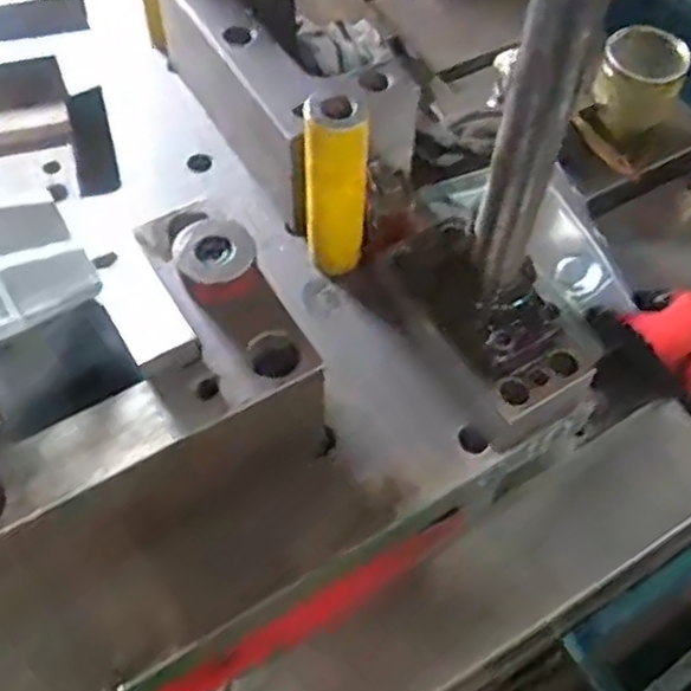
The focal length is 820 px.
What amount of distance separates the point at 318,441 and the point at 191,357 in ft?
0.353

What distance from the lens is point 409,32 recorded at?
927 mm

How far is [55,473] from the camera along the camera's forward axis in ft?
1.332

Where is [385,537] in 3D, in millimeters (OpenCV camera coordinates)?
(25, 119, 508)

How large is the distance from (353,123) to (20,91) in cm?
47.5

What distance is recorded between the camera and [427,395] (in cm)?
54.5

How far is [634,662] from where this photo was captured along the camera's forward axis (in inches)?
39.70

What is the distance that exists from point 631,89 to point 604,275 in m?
0.236

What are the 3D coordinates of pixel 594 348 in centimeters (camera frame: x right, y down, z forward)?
(20.0, 0.2, 64.7)

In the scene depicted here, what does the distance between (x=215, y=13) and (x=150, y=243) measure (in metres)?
0.218

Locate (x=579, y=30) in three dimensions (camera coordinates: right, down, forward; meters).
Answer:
(0.100, -0.135, 0.343)

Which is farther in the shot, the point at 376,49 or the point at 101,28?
the point at 376,49

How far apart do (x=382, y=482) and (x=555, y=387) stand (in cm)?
12.3

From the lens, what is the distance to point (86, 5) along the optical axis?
74.4cm

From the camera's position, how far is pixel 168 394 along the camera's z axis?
0.425 m

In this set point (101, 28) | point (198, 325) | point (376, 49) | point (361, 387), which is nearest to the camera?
point (198, 325)

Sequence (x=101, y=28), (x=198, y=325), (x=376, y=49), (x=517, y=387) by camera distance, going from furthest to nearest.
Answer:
(x=376, y=49) → (x=101, y=28) → (x=517, y=387) → (x=198, y=325)

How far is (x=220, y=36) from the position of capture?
0.583 metres

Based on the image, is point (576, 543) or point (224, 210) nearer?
point (224, 210)

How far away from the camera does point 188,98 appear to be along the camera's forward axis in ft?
2.255

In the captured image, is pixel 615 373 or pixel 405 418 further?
pixel 615 373

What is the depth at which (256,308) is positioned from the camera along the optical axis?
455 mm

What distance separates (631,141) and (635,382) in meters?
0.305
